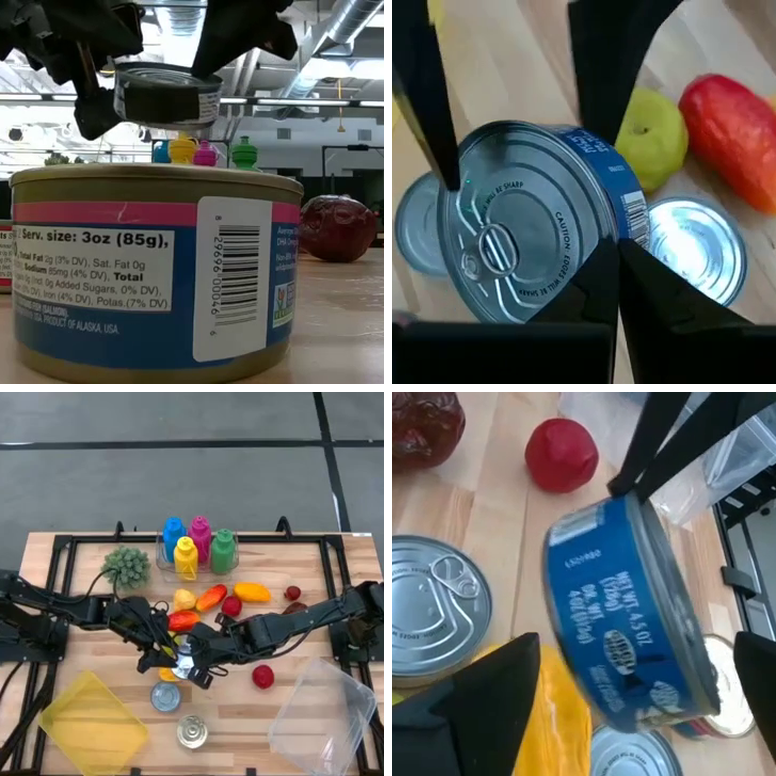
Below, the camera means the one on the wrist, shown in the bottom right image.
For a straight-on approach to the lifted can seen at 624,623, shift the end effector 0.6cm left and 1.7cm up.
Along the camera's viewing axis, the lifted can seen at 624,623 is 8.8cm out.
